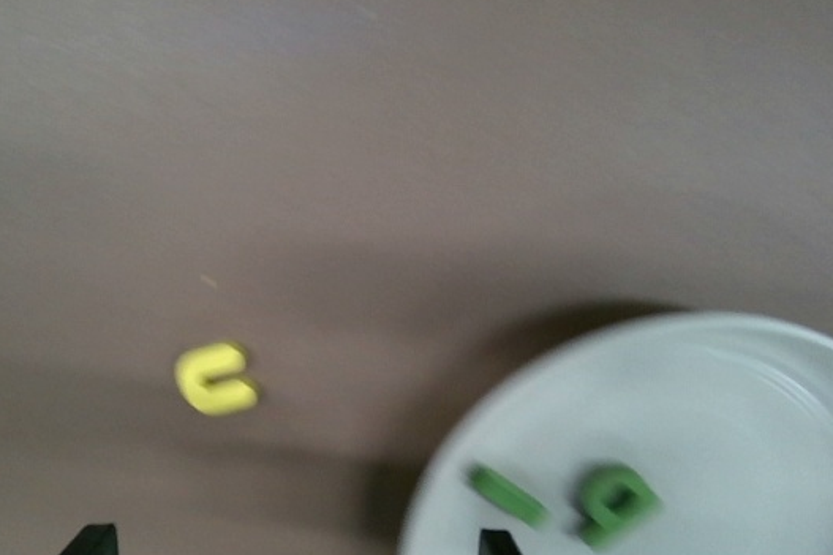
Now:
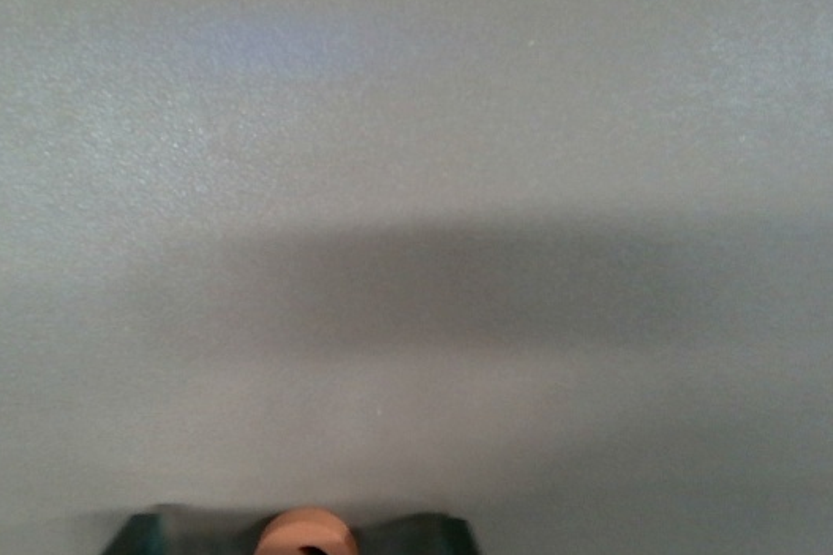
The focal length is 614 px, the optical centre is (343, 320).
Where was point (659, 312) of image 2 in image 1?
[79, 202]
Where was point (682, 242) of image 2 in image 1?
[97, 159]
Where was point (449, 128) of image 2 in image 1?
out of view
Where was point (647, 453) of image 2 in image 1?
[63, 297]
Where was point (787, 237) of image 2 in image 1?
[166, 175]
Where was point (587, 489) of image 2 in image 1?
[21, 312]
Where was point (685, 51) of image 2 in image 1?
[111, 29]
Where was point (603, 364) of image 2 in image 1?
[38, 228]
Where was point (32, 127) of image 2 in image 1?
out of view
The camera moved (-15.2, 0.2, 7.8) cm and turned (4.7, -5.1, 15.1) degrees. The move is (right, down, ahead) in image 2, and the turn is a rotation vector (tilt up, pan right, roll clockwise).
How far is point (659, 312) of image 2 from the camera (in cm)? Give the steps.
In image 1: (79, 202)
Lens distortion: small
Without the rotation = (79, 202) rotated by (-4.7, 5.1, -15.1) degrees = (129, 319)
Parallax in x = 129 - 659 = -530 px
Pixels from centre = 129 - 343 = -214 px
Depth = (focal length · move right - pixels from centre · move ahead) / parallax = (614 · (-15.2) - (-214) · 7.8) / (-530) = (-9332.8 - (-1669.2)) / (-530) = -7663.6 / (-530) = 14.5 cm
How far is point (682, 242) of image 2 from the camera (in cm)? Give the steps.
In image 1: (97, 159)
Lens distortion: small
Without the rotation = (97, 159) rotated by (-4.7, 5.1, -15.1) degrees = (136, 275)
Parallax in x = 136 - 682 = -546 px
Pixels from centre = 136 - 343 = -207 px
Depth = (focal length · move right - pixels from centre · move ahead) / parallax = (614 · (-15.2) - (-207) · 7.8) / (-546) = (-9332.8 - (-1614.6)) / (-546) = -7718.2 / (-546) = 14.1 cm
